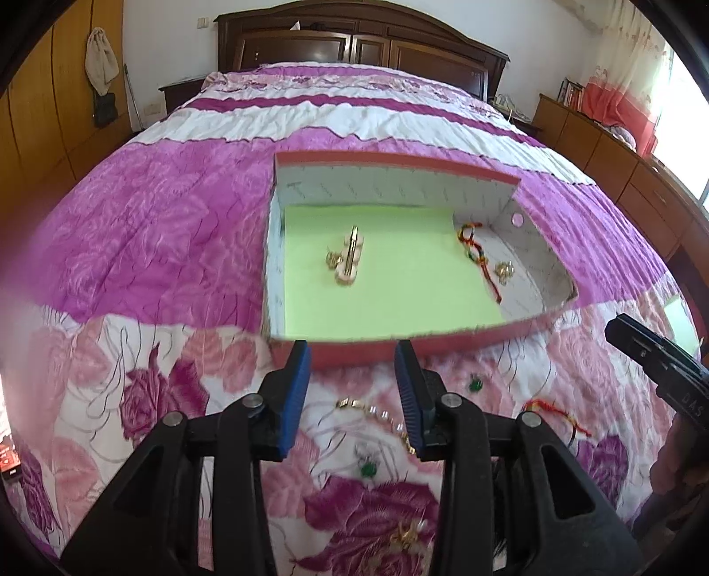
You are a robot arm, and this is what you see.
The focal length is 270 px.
(1) how far between the green liner at (399,293) and the surface at (373,404)
Roughly is fine. Tell me briefly. Don't guess: give "None" if it isn't shown.
Solution: The distance is about 4 in.
(2) Find the red box. Give the pixel, then the depth in inches. Don't guess: give "None" if it isn't shown.
Solution: (443,344), 7 in
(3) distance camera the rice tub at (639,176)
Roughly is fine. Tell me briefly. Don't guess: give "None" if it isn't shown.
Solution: None
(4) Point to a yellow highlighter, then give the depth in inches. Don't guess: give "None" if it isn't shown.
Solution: None
